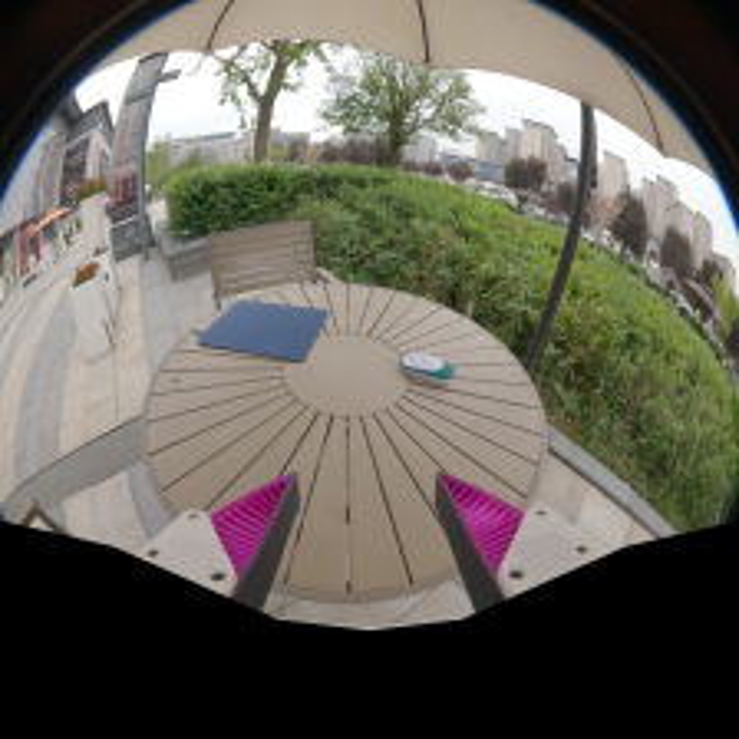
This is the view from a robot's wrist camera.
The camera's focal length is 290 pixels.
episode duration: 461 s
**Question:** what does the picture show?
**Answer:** A fisheye view from a gripper over a round slatted outdoor table, with greenery and city buildings beyond.

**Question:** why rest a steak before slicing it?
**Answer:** Resting helps the meat hold on to more of its juices when it's cut.

**Question:** Report the depth value at the table @ (331, 447). (Unit: centimeters) Round it.
**Answer:** Somewhere near 41 centimetres.

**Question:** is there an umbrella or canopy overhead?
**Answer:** Yes, a beige canopy stretches across the top of the view.

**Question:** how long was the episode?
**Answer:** 461 seconds

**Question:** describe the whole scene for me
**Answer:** A round slatted table stands on an outdoor paved area, with a flat dark blue item and a small white-and-teal object on it. A slatted chair sits at the far side, with green bushes and trees behind it. Tall buildings line the background, and two gripper fingers with magenta inner faces reach in from the bottom.

**Question:** Compute the depth of the wooden chair @ (262, 255) in camera coordinates. (Unit: centimeters) Round it.
**Answer:** Around 112 centimetres.

**Question:** Give me the depth of the surface at (272, 344). (Unit: centimeters) Round it.
**Answer:** Roughly 57 centimetres from the viewpoint.

**Question:** Where along the depth axis is the mouse @ (427, 367), counting from the camera? (Unit: centimeters) Round it.
**Answer:** Approximately 53 centimetres.

